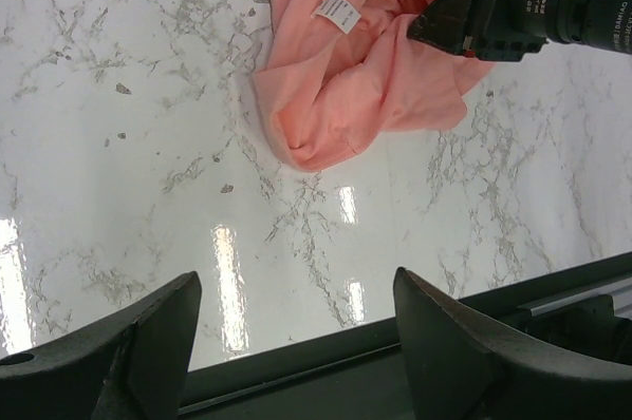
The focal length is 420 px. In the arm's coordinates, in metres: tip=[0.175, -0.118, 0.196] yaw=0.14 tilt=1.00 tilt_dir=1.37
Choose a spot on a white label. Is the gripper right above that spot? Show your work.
White label: at (334, 7)
Spot straight below the gripper: (184, 262)
Error right in the image: about 0.108 m
Error up in the image: about 0.205 m
Image right, in the arm's axes = (cos(yaw), sin(yaw)) = (cos(0.14), sin(0.14)) = (0.990, 0.140)
Image up, in the arm's axes = (-sin(yaw), cos(yaw)) = (-0.140, 0.990)
Move = error right * image right + error up * image up = 0.108 * (0.990, 0.140) + 0.205 * (-0.140, 0.990) = (0.078, 0.218) m
Target = tip + move = (0.175, -0.118) + (0.078, 0.218) = (0.253, 0.100) m
Distance to move = sqrt(0.078^2 + 0.218^2) = 0.232 m
Lined up (within 0.02 m)? 0.232 >= 0.02, so no
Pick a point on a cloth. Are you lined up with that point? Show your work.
Cloth: at (332, 89)
Spot straight below the gripper: (184, 262)
Error right in the image: about 0.112 m
Error up in the image: about 0.143 m
Image right, in the arm's axes = (cos(yaw), sin(yaw)) = (cos(0.14), sin(0.14)) = (0.990, 0.140)
Image up, in the arm's axes = (-sin(yaw), cos(yaw)) = (-0.140, 0.990)
Move = error right * image right + error up * image up = 0.112 * (0.990, 0.140) + 0.143 * (-0.140, 0.990) = (0.091, 0.157) m
Target = tip + move = (0.175, -0.118) + (0.091, 0.157) = (0.266, 0.039) m
Distance to move = sqrt(0.091^2 + 0.157^2) = 0.181 m
Lined up (within 0.02 m)? 0.181 >= 0.02, so no
